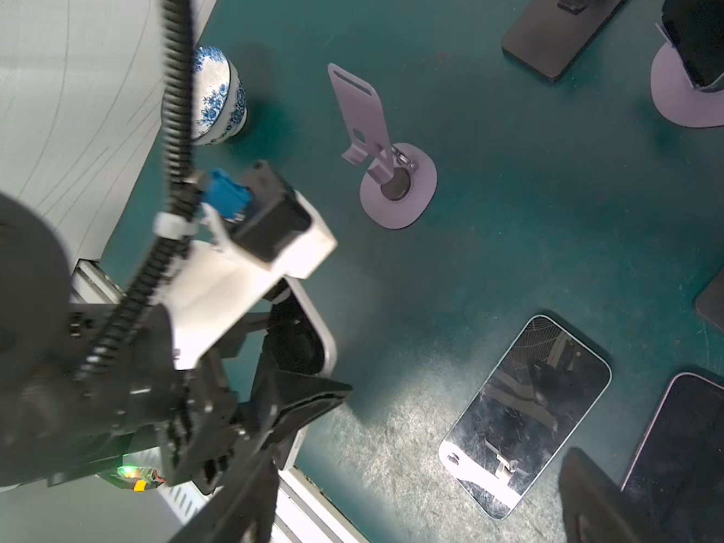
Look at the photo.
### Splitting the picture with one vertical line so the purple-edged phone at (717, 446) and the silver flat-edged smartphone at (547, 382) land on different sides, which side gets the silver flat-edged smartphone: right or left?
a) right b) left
b

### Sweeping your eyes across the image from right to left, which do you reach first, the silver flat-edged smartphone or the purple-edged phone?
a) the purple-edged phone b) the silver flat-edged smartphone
a

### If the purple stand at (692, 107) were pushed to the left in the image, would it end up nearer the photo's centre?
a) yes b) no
a

